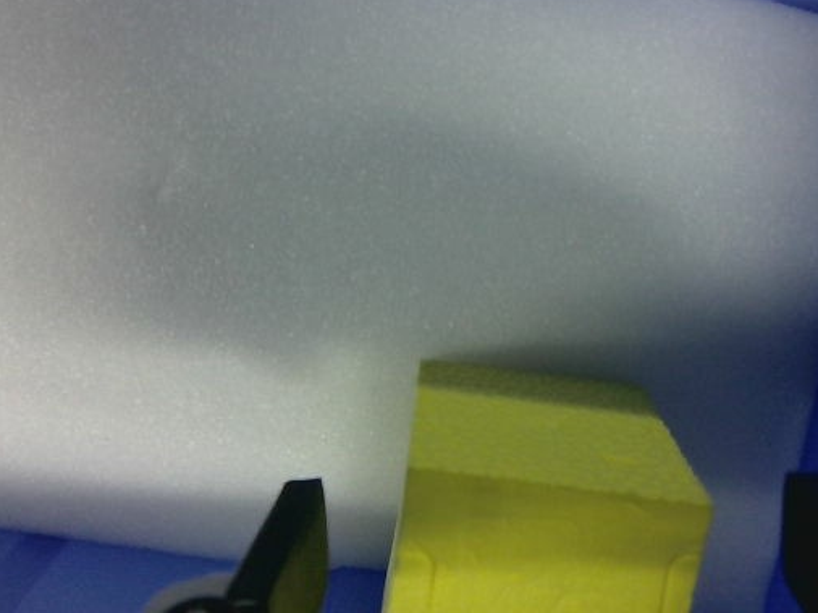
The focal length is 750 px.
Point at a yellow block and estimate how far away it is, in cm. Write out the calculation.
Position in the image: (550, 500)
Opposite edges: (406, 484), (708, 526)
Span in the image = √((708 - 406)² + (526 - 484)²) = 305 px
True span ≈ 6.2 cm
Distance from the camera = focal length × true span / span in the image = 750 × 6.2 / 305 = 15.2 cm
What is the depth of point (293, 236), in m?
0.192
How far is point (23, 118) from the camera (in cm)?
18.3
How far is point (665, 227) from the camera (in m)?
0.197
